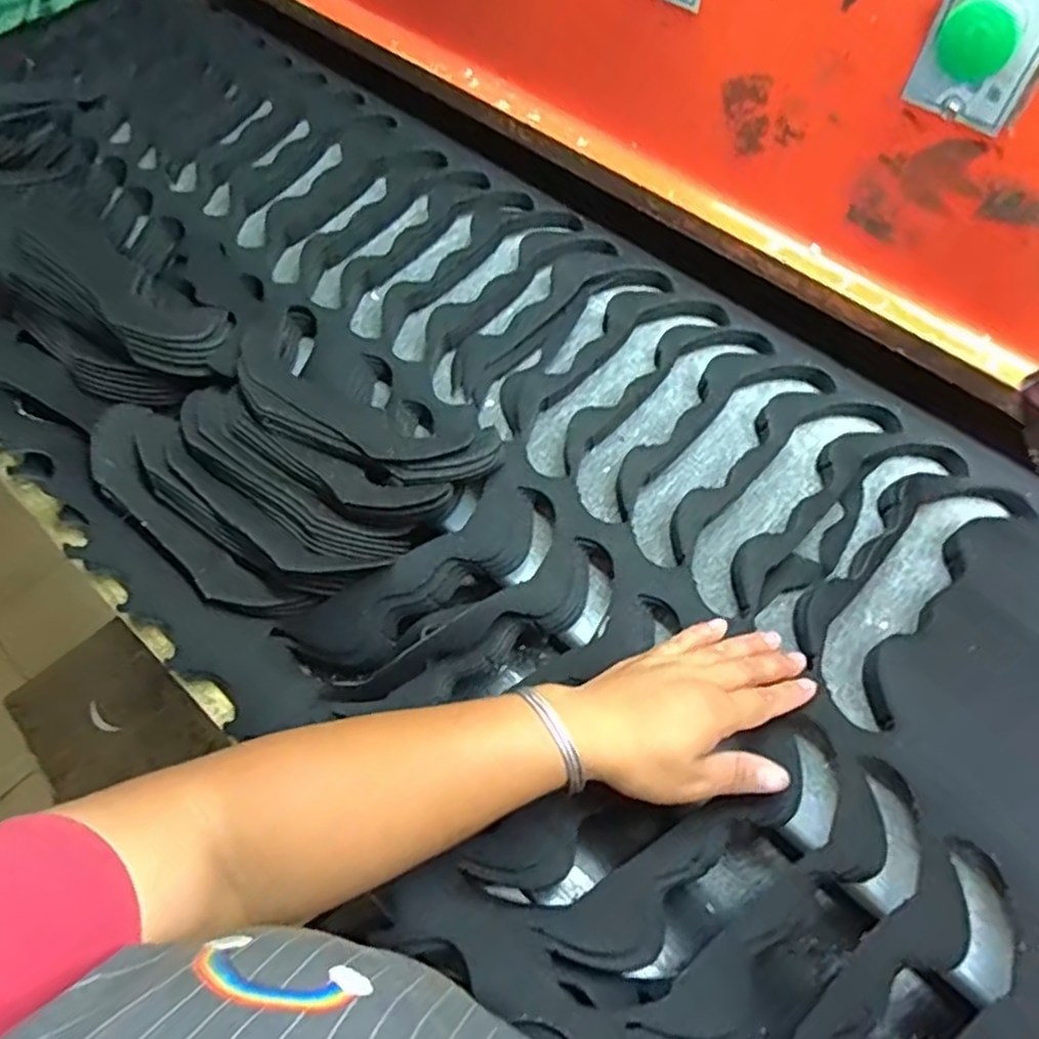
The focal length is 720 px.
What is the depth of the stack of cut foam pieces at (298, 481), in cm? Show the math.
Opposite edges: (92, 434), (502, 457)
Actual size ≈ 30.6 cm
Apparent size = sqrt((502 - 92)^2 + (457 - 434)^2) = 411 px
Depth = focal length * actual size / apparent size = 720 * 30.6 / 411 = 53.6 cm
